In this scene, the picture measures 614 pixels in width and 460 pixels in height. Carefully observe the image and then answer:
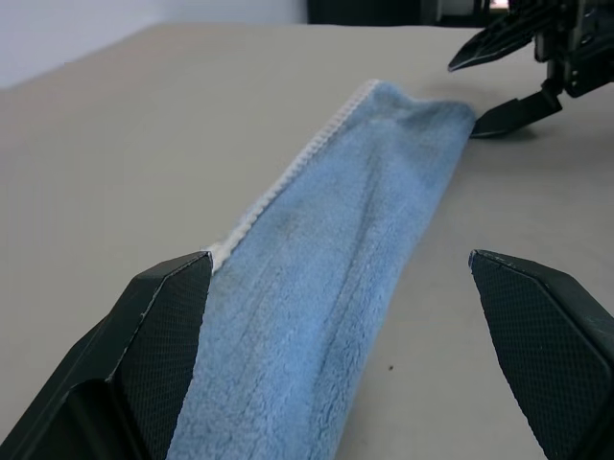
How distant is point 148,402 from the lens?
0.07 metres

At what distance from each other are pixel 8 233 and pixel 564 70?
1.267 ft

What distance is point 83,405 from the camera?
0.06 meters

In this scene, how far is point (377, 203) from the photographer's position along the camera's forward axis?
220 millimetres

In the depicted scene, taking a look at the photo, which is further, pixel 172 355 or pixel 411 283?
pixel 411 283

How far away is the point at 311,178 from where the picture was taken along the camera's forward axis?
0.810 ft

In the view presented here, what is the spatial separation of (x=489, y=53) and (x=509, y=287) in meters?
0.24

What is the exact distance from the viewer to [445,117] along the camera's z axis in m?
0.28

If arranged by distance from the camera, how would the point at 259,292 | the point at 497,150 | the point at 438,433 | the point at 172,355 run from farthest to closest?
1. the point at 497,150
2. the point at 259,292
3. the point at 438,433
4. the point at 172,355

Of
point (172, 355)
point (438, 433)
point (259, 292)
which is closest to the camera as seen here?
point (172, 355)

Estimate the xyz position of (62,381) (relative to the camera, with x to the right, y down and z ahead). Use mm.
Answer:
(-37, 23, 56)

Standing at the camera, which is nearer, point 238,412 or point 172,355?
point 172,355

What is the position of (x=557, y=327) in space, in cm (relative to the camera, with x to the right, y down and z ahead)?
(4.5, 1.7, 6.7)

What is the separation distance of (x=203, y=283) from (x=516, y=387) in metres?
0.08

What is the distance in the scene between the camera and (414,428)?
0.13m

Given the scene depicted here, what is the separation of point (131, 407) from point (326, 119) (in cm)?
28.7

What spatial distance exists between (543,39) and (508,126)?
0.06m

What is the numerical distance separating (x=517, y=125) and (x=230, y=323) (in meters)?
0.23

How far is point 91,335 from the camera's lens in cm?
6.3

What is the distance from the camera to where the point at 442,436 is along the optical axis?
131mm

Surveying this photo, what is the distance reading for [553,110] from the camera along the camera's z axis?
0.817ft

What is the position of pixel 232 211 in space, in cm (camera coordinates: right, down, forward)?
(-4.7, -1.3, 24.0)

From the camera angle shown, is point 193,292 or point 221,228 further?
point 221,228
